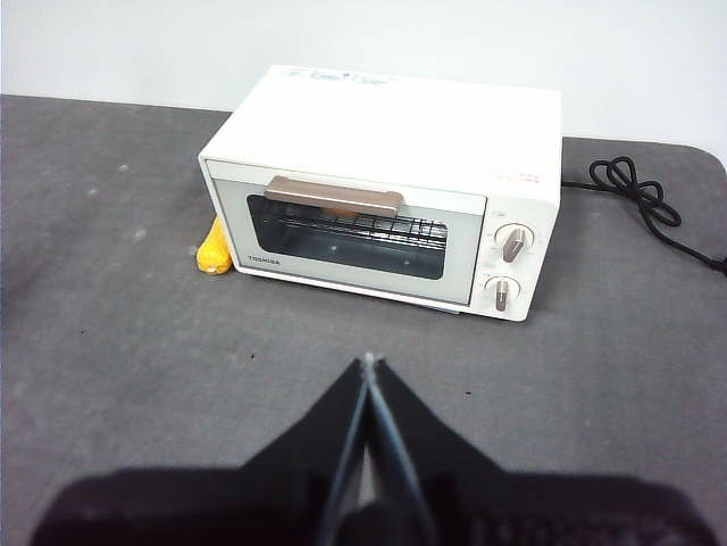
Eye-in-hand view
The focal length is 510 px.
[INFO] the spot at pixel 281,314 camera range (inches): 24.9
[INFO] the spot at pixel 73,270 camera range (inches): 27.1
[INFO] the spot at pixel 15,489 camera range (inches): 19.2
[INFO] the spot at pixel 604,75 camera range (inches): 31.3
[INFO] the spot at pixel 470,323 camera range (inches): 24.4
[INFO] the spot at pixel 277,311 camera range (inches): 25.0
